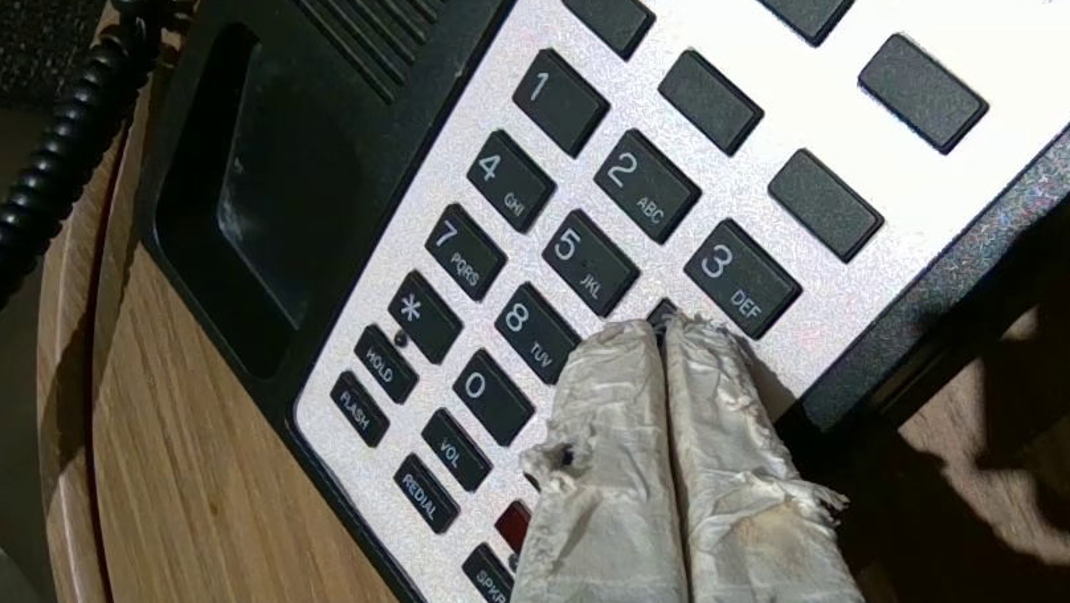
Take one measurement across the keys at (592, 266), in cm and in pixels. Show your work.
Physical size: about 1.5 cm
Opposite edges: (558, 231), (622, 296)
Size in the image = sqrt((622 - 558)^2 + (296 - 231)^2) = 91 px
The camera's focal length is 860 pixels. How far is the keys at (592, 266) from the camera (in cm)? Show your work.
Distance = focal length * physical size / size in the image = 860 * 1.5 / 91 = 14.2 cm
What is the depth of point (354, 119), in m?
0.15
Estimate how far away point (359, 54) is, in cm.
15.1
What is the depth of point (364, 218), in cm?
15.8
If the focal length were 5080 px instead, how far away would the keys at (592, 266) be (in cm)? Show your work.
Distance = focal length * physical size / size in the image = 5080 * 1.5 / 91 = 83.7 cm
